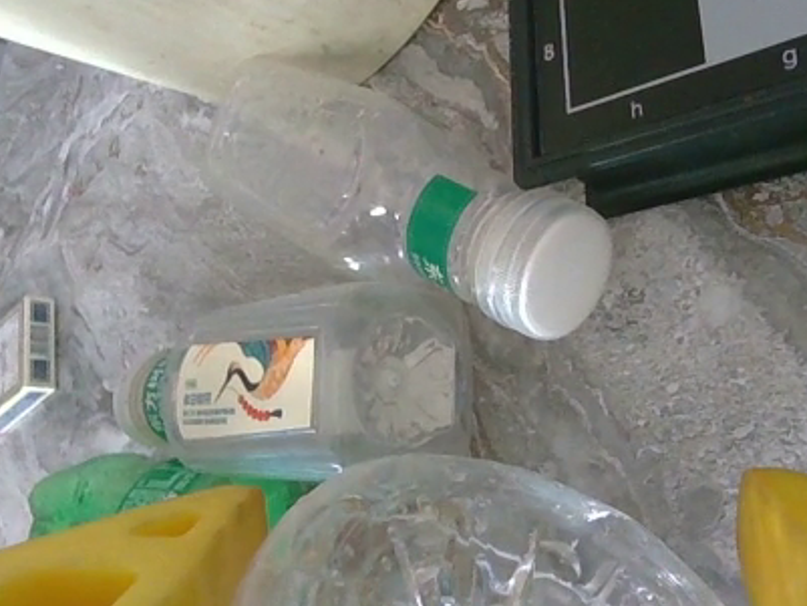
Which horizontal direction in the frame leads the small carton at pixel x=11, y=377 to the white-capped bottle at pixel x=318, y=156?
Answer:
Right.
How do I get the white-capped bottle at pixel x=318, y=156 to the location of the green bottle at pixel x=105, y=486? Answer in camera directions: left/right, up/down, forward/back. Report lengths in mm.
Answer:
Left by 86 millimetres / down by 119 millimetres / forward by 31 millimetres.
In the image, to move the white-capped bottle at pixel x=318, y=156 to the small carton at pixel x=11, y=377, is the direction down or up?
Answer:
Down.
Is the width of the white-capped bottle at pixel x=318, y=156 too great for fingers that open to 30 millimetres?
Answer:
Yes.
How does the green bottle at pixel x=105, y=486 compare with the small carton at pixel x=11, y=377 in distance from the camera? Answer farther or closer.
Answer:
Closer.
